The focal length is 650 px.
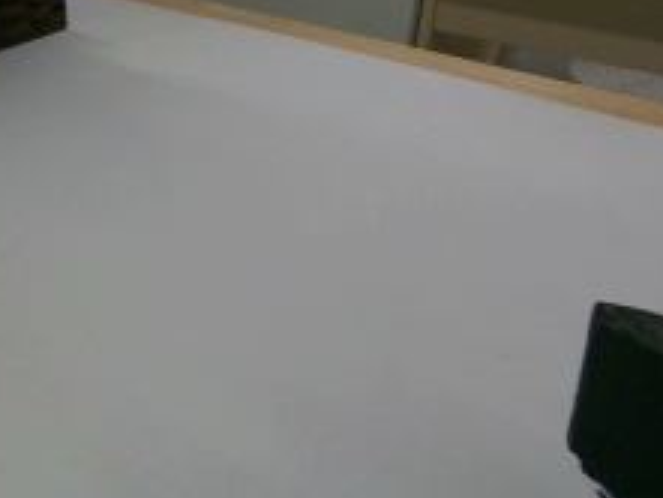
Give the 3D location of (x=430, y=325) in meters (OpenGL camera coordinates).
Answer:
(0.032, -0.026, -0.231)

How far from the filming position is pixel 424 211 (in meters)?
0.292

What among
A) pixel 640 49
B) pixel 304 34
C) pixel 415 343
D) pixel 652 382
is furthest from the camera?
pixel 640 49

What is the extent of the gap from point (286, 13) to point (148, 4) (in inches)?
45.68

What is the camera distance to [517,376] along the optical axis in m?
0.215

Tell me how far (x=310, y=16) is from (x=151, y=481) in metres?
1.563

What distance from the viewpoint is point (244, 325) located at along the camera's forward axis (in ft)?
0.721

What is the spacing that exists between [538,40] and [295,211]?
129.6 centimetres

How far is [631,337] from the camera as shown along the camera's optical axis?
0.089m

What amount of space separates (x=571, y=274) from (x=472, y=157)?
0.095 m

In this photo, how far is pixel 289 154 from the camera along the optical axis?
0.326m

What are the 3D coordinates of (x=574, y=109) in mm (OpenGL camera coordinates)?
(132, 77, -397)

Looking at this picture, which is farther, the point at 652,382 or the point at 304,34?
the point at 304,34

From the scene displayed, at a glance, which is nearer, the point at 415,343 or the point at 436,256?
the point at 415,343

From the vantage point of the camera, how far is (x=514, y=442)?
19.3 centimetres

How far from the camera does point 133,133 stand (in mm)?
331

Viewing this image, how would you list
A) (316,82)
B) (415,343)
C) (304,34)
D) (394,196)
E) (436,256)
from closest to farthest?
(415,343), (436,256), (394,196), (316,82), (304,34)

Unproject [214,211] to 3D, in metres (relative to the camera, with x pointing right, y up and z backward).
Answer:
(-0.051, 0.016, -0.277)

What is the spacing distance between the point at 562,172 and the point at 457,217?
0.236ft

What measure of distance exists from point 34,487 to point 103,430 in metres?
0.025

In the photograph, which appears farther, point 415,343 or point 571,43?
point 571,43

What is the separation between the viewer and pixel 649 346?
87 millimetres

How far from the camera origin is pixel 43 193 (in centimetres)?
27.6
